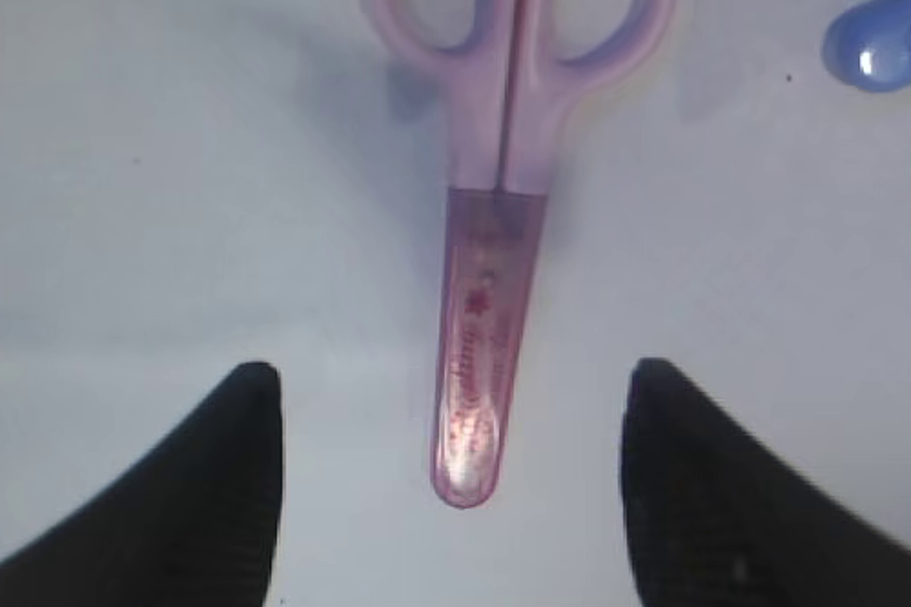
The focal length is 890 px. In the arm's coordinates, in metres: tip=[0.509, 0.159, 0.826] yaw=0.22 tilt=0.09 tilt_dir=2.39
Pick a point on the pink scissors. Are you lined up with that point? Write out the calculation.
Pink scissors: pixel (511, 90)
Going straight down, the gripper lands at: (466, 285)
Error right in the picture ≈ 0.008 m
Error up in the picture ≈ 0.038 m
Picture right, in the arm's axes = (cos(yaw), sin(yaw)) = (cos(0.22), sin(0.22)) = (0.976, 0.218)
Picture up, in the arm's axes = (-sin(yaw), cos(yaw)) = (-0.218, 0.976)
Move = error right × picture right + error up × picture up = 0.008 × (0.976, 0.218) + 0.038 × (-0.218, 0.976) = (0.000, 0.039) m
Goal = tip + move = (0.509, 0.159) + (0.000, 0.039) = (0.509, 0.198) m
Length of the move = √(0.000² + 0.039²) = 0.039 m
Lined up (within 0.02 m)? 0.039 ≥ 0.02, so no
